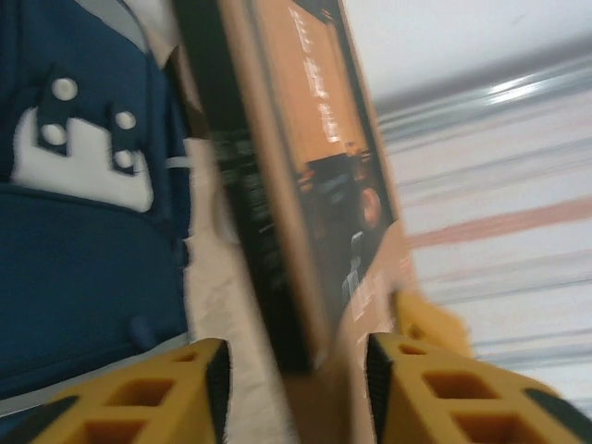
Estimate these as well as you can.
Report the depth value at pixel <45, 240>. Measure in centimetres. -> 20.9 centimeters
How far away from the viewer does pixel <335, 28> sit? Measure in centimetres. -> 14.4 centimeters
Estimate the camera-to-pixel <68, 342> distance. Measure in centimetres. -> 20.6 centimeters
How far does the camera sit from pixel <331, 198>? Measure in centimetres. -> 10.0 centimeters
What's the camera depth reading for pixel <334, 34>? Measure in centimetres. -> 14.0 centimeters
